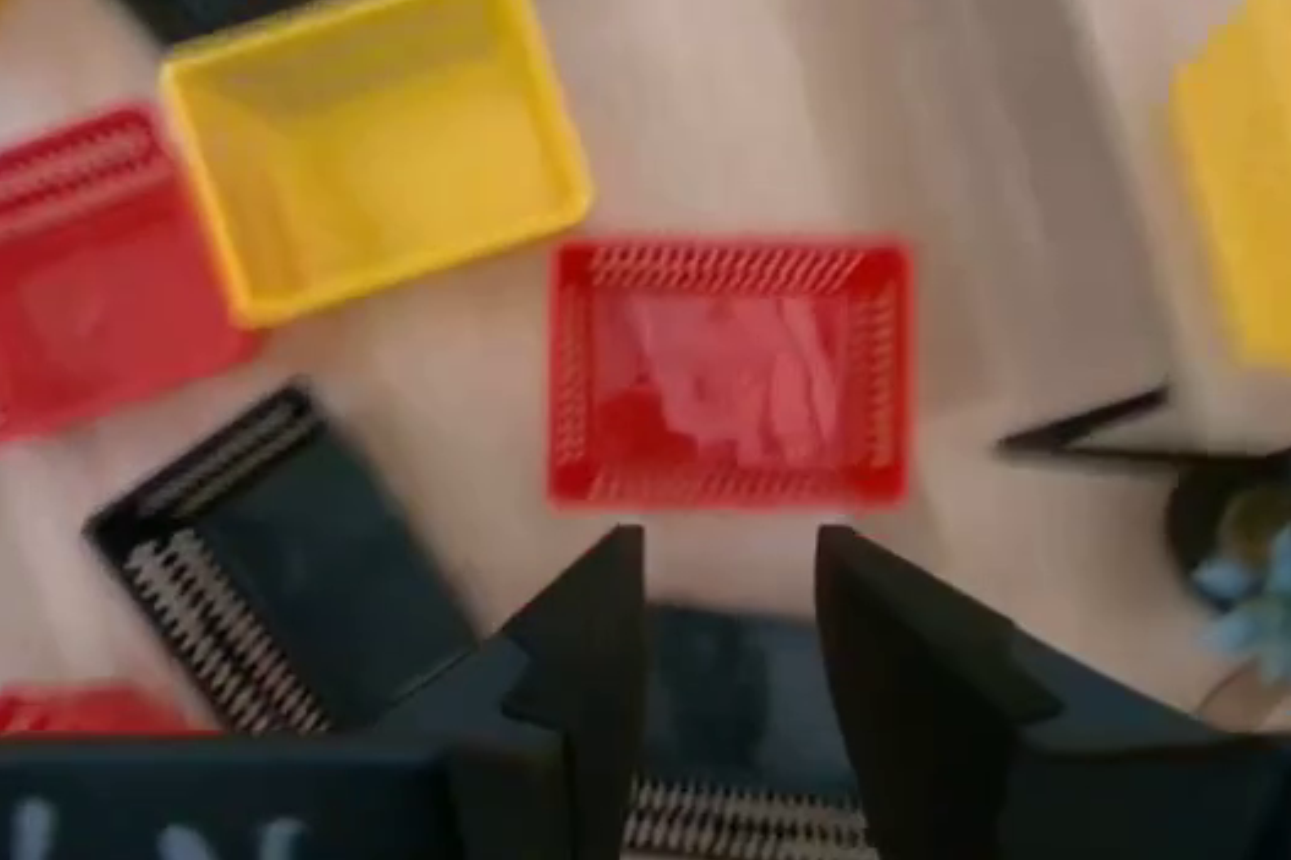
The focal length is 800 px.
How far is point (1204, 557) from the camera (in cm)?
38.7
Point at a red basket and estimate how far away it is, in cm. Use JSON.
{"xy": [728, 373], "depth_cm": 38.0}
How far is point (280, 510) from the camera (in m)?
0.374
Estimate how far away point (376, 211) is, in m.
0.375
